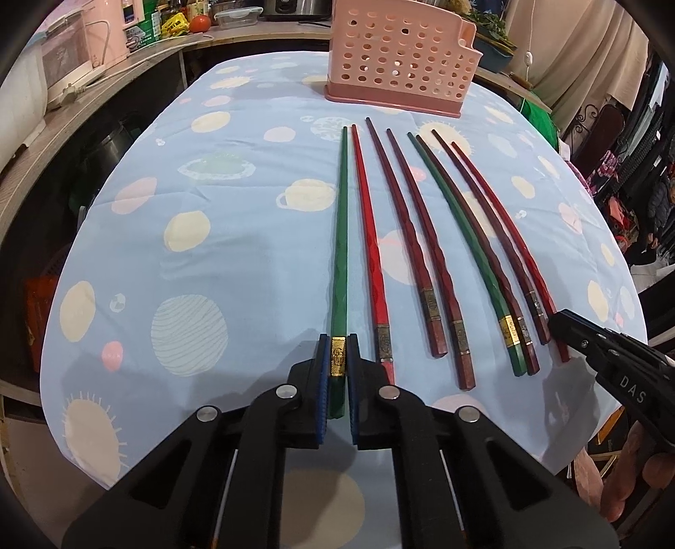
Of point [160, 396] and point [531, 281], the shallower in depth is point [160, 396].
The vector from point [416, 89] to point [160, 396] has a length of 37 cm.
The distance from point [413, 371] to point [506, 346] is 7 cm.
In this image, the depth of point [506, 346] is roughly 13 cm.
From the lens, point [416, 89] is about 25 cm away.
